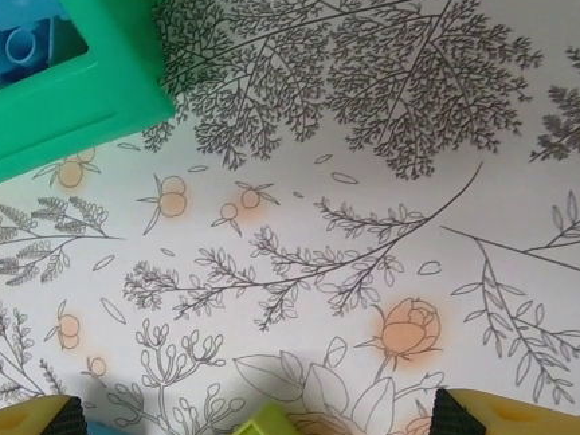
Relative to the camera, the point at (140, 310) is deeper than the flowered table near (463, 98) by 0.03 m.
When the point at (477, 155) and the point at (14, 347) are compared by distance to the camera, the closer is the point at (477, 155).
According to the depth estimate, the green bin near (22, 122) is 0.16 m from the camera.
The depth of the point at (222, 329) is 0.18 m.
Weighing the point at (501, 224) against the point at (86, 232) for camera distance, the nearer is the point at (501, 224).
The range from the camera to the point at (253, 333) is 0.18 m.
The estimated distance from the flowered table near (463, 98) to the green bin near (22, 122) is 0.14 m.
